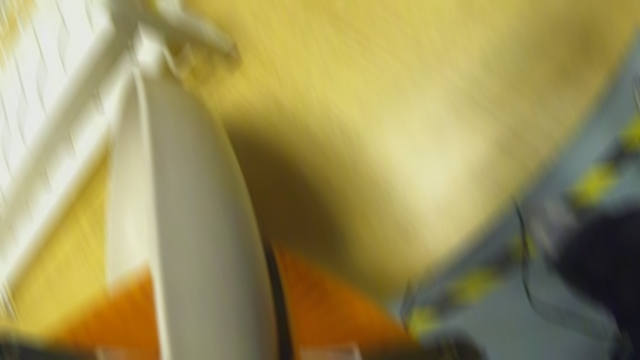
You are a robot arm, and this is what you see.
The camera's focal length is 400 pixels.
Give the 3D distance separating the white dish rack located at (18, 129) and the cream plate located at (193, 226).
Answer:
33.5 cm
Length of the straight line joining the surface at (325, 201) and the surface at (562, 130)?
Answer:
10.3 cm
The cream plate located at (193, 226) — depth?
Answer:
8.9 cm
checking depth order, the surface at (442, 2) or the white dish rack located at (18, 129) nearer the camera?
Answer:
the surface at (442, 2)
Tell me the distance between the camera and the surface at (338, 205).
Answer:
17.1 cm
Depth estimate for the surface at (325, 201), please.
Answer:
17.4 cm
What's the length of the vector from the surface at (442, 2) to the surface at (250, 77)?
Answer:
10.4 cm
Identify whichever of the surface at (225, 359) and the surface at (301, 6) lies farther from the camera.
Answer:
the surface at (301, 6)
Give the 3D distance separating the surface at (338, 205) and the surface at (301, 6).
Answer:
11.3 cm
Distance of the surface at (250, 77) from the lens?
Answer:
19.5 cm
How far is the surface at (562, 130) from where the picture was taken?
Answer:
13.1 cm
